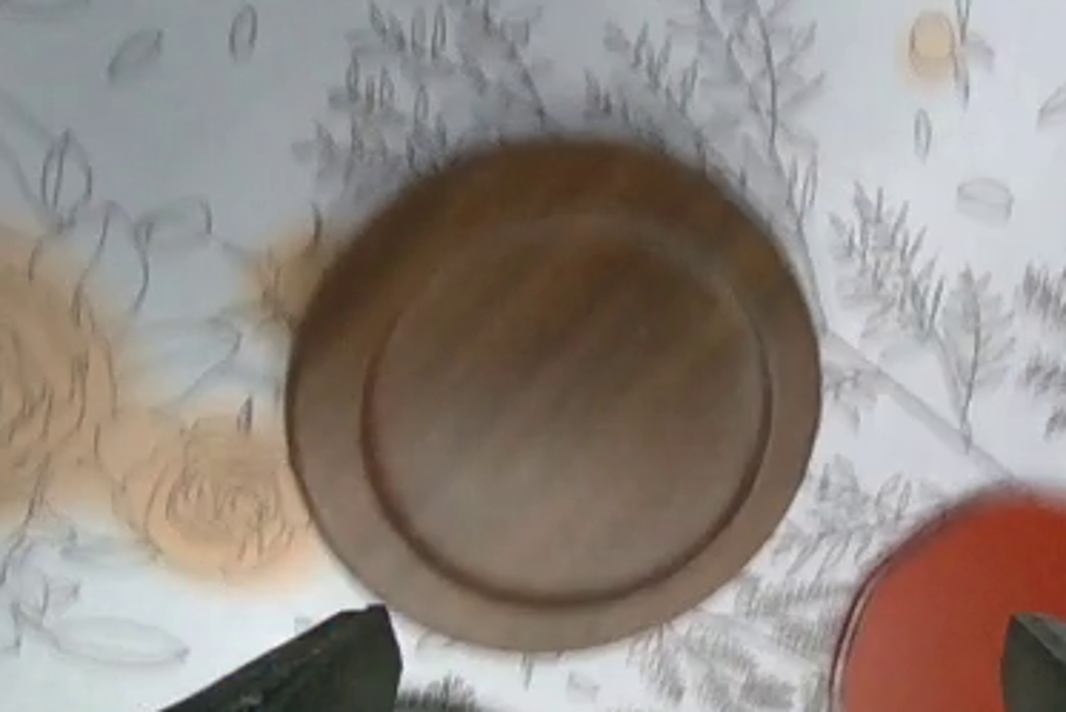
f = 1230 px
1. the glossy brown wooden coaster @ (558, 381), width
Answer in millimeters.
89 mm
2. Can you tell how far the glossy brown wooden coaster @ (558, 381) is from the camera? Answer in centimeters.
20.4 cm
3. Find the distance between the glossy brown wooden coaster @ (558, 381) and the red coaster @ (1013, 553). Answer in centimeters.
10.2 cm
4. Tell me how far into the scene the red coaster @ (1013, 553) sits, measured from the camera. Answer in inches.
9.8 in
